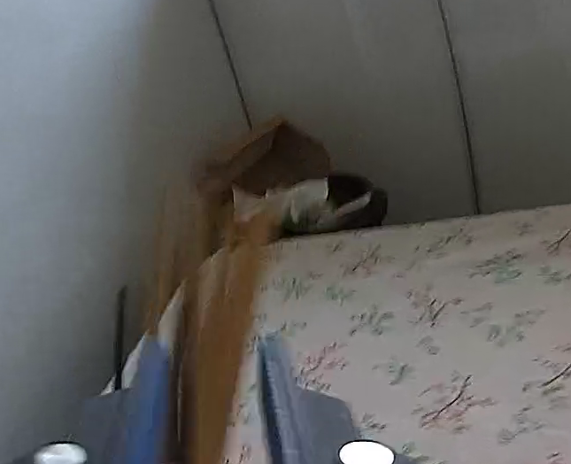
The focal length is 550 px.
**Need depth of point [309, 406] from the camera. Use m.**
approx. 0.095 m

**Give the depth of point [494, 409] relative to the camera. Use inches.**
approx. 12.8 in

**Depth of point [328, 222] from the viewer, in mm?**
approx. 723 mm

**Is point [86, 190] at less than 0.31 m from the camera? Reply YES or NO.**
NO

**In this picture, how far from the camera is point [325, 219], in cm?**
approx. 72.3 cm

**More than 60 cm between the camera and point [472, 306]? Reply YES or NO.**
NO

